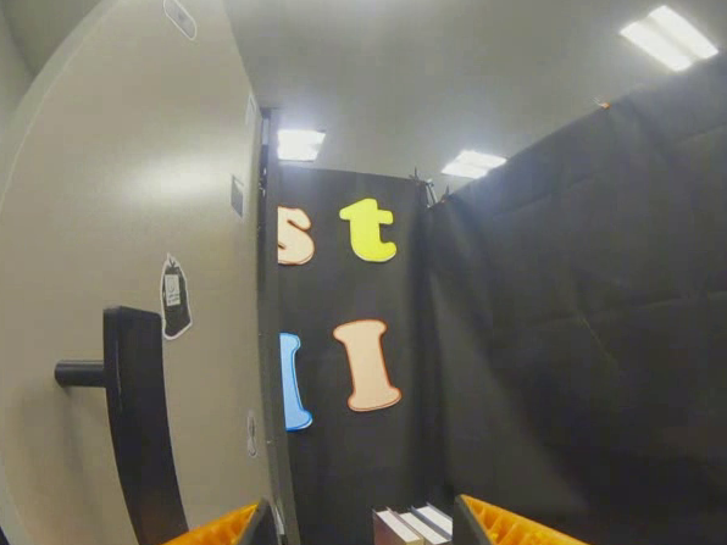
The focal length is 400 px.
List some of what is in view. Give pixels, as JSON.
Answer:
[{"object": "cabinet door", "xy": [112, 283]}]

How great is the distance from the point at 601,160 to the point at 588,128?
0.501ft

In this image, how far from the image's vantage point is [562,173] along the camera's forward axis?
1.140 meters

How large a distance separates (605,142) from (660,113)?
22.5 cm

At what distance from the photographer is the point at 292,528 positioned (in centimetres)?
41.2

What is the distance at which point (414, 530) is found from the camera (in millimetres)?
538

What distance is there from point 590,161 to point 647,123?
0.247 metres

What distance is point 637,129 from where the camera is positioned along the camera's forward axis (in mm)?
867

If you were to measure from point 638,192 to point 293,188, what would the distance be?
138.5 centimetres

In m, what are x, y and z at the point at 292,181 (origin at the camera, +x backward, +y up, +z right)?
(-1.792, 0.493, -0.325)

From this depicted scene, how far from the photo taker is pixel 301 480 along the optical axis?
121.7 cm

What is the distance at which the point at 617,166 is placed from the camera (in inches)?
36.84

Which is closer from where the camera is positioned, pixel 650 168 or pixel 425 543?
pixel 425 543

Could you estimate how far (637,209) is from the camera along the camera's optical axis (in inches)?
34.26

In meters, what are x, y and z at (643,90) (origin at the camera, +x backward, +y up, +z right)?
(-0.835, 0.663, 0.797)

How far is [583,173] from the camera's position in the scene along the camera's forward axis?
1.059 metres
